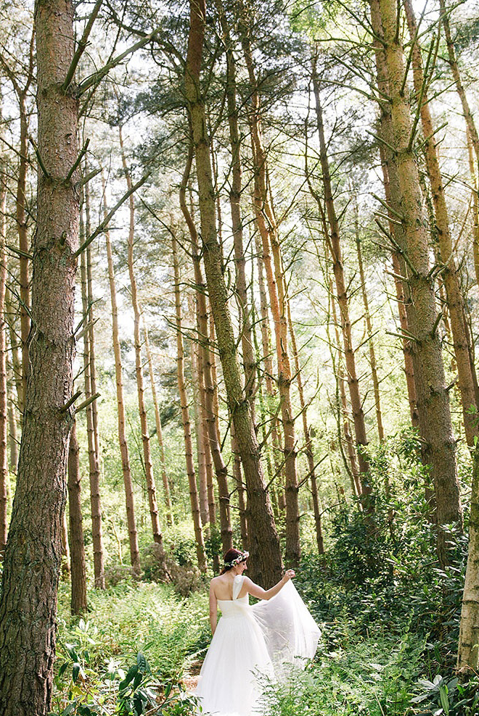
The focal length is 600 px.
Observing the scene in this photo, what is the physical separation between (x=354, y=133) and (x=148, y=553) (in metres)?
13.2

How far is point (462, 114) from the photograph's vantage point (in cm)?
957

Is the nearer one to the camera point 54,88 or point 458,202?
point 54,88

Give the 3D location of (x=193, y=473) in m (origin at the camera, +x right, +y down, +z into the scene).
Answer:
(-1.01, 2.53, 13.72)

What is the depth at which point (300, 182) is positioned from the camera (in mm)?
13032

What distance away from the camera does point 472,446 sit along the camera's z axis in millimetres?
7267

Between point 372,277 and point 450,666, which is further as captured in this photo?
point 372,277

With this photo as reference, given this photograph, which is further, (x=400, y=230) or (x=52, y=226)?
(x=400, y=230)

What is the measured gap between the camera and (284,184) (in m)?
12.9

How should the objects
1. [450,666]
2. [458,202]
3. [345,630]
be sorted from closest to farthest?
[450,666] → [345,630] → [458,202]

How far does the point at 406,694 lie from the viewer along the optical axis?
3398 mm

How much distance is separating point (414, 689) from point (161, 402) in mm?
24507

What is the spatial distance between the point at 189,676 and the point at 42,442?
4255 mm

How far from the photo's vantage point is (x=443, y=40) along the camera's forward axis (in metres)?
10.2

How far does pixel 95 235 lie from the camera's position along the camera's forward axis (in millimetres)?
3285

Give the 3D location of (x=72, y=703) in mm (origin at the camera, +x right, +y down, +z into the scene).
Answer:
(-923, 1910, 3609)

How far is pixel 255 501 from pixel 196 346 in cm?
999

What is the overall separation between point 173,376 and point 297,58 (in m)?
15.2

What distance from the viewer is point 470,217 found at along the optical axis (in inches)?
572

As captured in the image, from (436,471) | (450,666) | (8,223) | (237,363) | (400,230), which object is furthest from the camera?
(8,223)

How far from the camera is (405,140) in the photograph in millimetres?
4607

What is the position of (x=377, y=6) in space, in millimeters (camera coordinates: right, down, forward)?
(1662, -4261, 6766)

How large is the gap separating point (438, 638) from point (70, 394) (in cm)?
301
